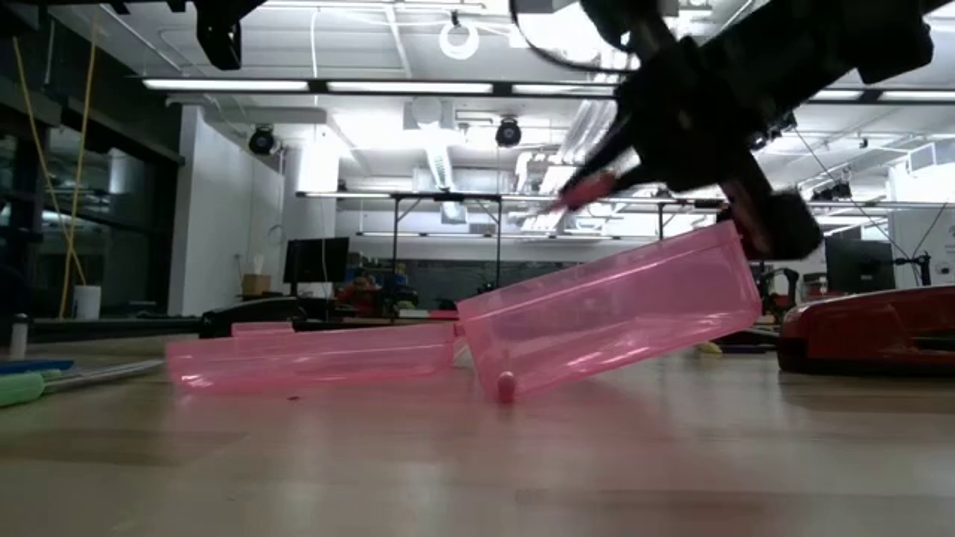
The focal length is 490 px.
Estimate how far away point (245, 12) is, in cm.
41.6
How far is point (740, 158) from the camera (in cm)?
25.5
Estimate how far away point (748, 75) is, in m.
0.24
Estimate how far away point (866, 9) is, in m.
0.25
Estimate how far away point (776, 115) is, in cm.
24.2
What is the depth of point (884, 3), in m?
0.25
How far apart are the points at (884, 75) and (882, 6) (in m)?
0.05
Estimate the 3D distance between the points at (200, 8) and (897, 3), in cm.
47.9
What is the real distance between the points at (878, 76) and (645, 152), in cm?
13.5
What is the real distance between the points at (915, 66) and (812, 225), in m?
0.12
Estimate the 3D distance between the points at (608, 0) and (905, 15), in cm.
15.2
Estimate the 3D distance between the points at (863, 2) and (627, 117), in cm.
12.5
